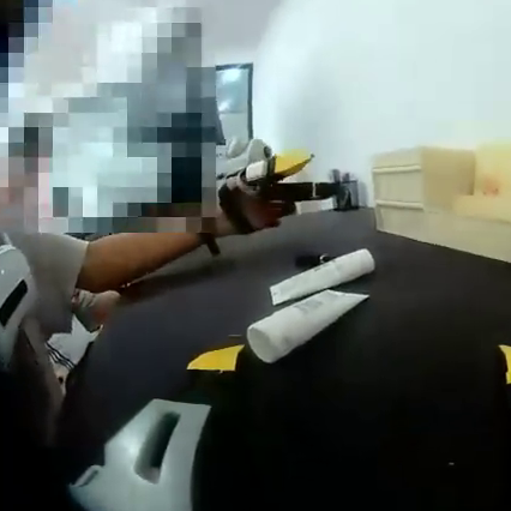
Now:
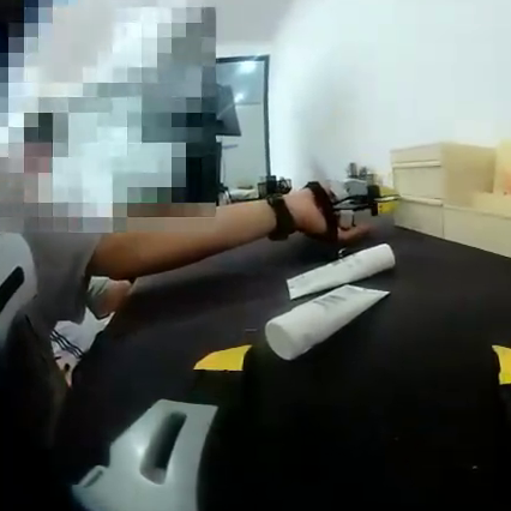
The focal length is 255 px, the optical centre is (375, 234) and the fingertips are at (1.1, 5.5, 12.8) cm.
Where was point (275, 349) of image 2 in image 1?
[256, 352]
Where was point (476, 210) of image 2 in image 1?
[456, 212]
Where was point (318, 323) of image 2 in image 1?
[298, 327]
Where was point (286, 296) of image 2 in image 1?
[269, 302]
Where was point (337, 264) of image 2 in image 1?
[318, 270]
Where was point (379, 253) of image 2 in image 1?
[359, 258]
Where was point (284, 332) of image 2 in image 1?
[265, 337]
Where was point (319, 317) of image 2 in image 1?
[299, 321]
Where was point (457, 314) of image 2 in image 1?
[437, 315]
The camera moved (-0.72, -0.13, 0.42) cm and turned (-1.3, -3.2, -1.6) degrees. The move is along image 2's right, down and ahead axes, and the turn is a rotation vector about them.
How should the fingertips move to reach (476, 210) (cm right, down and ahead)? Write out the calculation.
Match in image 1: (456, 212)
Lens distortion: small
Without the rotation = (456, 212) rotated by (1.3, 3.2, 1.6) degrees = (473, 208)
Disparity in x = 473 - 476 = -3 px, too small to triangulate
Depth by eye: about 31.8 cm
Right of the camera: about 13.5 cm
Down from the camera: about -3.2 cm
From the fingertips = (right, down, depth) - fingertips = (13.5, -3.2, 31.8) - (1.1, 5.5, 12.8) = (12.4, -8.7, 19.0) cm
Would the fingertips close on that exact spot? no
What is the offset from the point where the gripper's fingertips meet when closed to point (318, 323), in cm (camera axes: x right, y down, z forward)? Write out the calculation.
Match in image 1: (298, 327)
Lens distortion: small
Without the rotation = (298, 327) rotated by (1.3, 3.2, 1.6) degrees = (311, 317)
Disparity in x = 311 - 318 = -7 px, too small to triangulate
Depth by eye: about 15.4 cm
Right of the camera: about -3.7 cm
Down from the camera: about 5.7 cm
From the fingertips = (right, down, depth) - fingertips = (-3.7, 5.7, 15.4) - (1.1, 5.5, 12.8) = (-4.8, 0.2, 2.6) cm
Would the fingertips close on that exact spot? no
